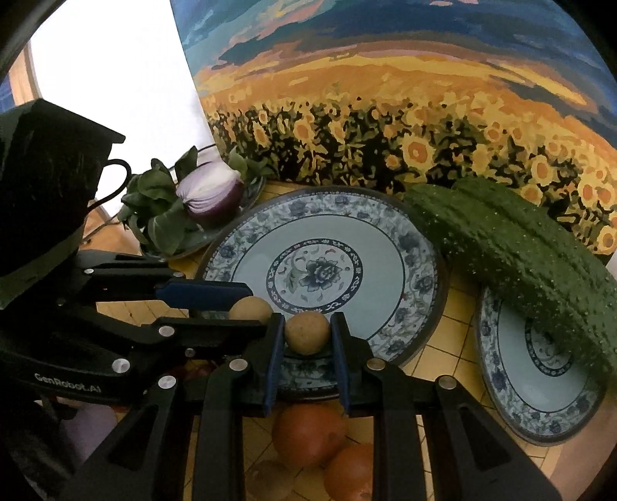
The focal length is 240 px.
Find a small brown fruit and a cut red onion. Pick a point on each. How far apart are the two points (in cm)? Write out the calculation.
Small brown fruit: at (307, 329), depth ≈ 10.8 cm
Cut red onion: at (211, 192), depth ≈ 19.9 cm
Gap across the image ≈ 13.0 cm
Depth gap = 19.9 - 10.8 = 9.1 cm
Distance = √(gap across the image² + depth gap²) = √(13.0² + 9.1²) = 15.9 cm
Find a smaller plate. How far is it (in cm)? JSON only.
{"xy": [200, 239], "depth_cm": 21.5}
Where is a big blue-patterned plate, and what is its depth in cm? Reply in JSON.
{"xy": [324, 249], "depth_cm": 17.7}
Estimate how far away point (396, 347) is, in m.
0.109
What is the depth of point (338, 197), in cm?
20.4
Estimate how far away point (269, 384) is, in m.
0.073
